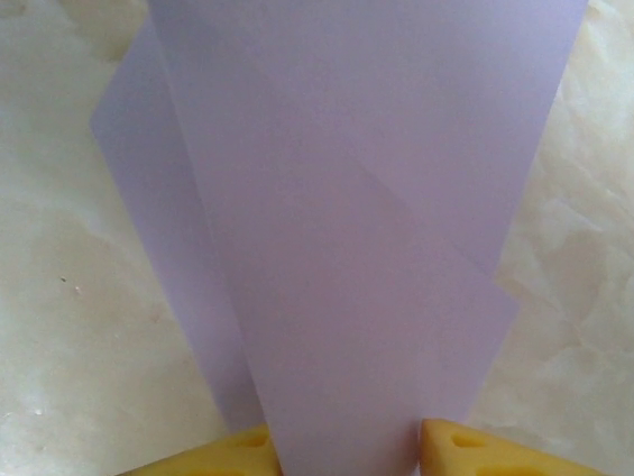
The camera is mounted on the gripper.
In the tool frame, the paper at [136, 128] is offset from the fingertips by 5 cm left, 6 cm up and 3 cm forward.
